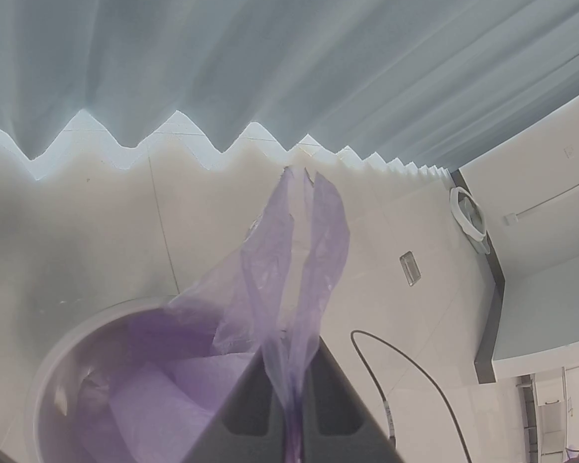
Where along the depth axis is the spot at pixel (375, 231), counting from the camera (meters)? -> 0.849
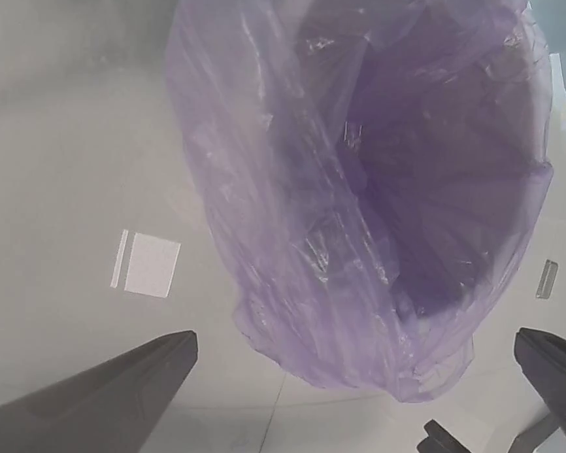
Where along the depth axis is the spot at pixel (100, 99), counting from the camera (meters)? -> 0.289
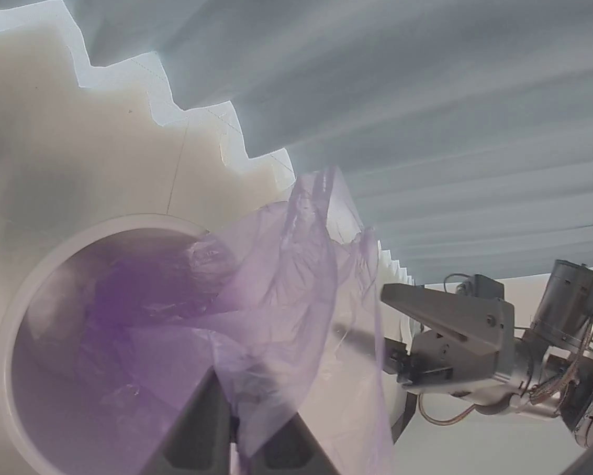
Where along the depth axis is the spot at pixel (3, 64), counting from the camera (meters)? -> 0.194
